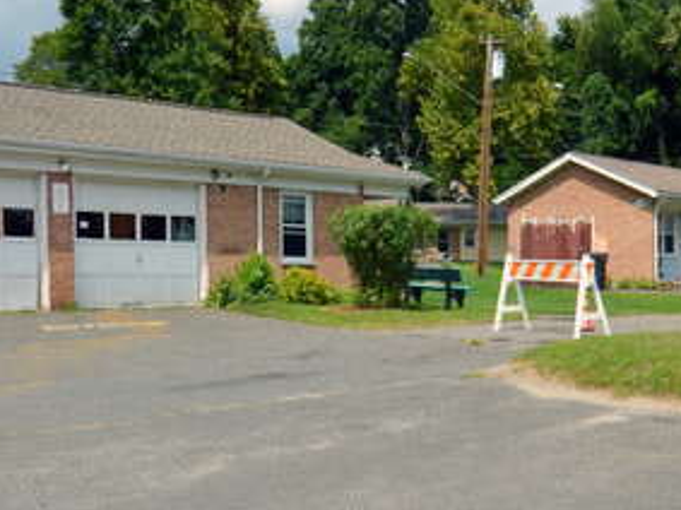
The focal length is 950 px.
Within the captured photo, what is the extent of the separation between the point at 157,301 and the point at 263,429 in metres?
12.9

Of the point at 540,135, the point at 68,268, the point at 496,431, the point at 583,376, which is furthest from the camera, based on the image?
the point at 540,135

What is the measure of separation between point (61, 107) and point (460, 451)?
1709cm

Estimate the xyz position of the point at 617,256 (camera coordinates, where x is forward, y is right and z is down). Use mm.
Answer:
(30327, 9085, 62)

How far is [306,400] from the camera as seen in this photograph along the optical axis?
9.04 m

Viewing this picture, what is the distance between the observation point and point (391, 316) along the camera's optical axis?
1657 centimetres

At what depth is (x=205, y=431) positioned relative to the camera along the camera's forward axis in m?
7.73

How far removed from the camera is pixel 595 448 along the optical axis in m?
6.78

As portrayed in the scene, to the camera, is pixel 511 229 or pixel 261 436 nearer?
pixel 261 436

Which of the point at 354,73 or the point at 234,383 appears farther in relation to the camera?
the point at 354,73

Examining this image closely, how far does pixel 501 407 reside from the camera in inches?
332

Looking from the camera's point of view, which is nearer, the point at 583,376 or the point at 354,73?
the point at 583,376

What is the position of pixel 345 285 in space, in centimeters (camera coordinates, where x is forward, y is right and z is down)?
(2365, 16, 73)

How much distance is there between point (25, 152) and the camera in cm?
1826

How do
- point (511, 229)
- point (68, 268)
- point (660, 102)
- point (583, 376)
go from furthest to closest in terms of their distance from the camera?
point (660, 102)
point (511, 229)
point (68, 268)
point (583, 376)

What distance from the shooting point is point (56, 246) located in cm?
1883

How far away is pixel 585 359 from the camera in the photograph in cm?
987

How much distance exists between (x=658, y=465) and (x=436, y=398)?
3.00 m

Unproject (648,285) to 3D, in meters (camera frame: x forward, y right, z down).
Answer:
(28.44, 9.51, 0.96)

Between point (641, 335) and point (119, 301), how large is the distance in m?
11.5

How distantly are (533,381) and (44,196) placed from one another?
1184 centimetres

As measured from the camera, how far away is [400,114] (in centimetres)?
6595

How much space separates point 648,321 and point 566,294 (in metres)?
8.02
